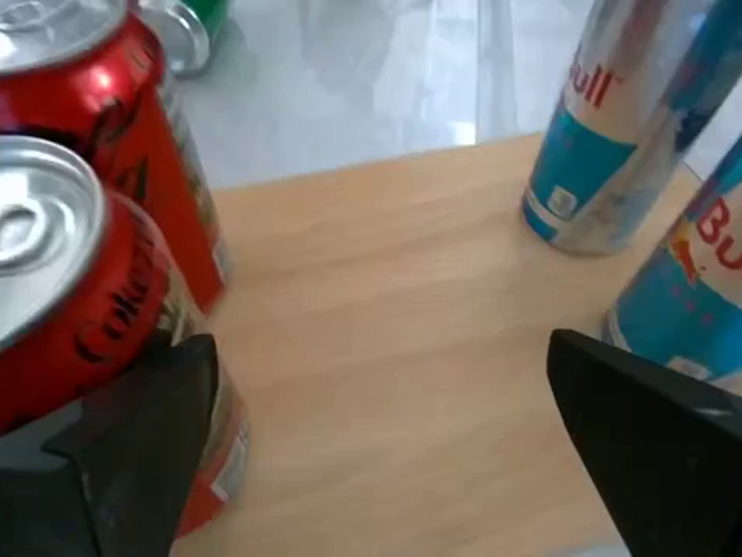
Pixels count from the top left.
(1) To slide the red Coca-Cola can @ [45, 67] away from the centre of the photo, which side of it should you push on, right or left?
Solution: right
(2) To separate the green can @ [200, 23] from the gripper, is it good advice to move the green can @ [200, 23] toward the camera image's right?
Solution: no
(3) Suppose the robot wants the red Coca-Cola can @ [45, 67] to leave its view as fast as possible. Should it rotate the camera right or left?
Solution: right
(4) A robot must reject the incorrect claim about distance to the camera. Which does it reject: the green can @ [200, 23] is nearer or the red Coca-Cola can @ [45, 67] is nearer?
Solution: the green can is nearer
